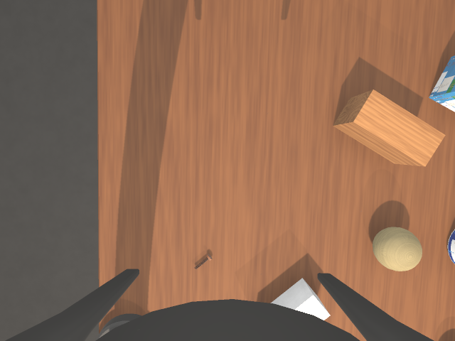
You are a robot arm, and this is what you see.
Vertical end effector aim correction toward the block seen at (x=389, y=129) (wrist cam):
Up.
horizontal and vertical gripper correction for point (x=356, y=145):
Right 17.7 centimeters, up 9.1 centimeters.
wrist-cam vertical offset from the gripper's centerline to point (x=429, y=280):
Down 10.3 centimeters.
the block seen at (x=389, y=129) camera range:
33.6 centimeters.
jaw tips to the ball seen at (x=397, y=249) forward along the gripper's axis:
21.0 centimeters.
